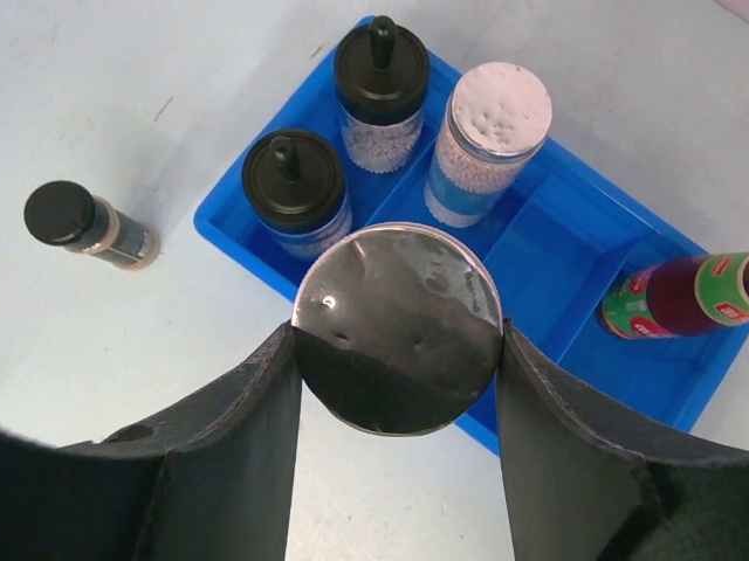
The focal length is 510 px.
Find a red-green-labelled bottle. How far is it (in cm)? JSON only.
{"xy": [689, 297], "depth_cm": 29.9}
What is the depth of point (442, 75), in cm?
35.4
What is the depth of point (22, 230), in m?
0.40
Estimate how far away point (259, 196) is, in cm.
30.3
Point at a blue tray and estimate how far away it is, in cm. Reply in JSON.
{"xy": [569, 234], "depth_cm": 42.5}
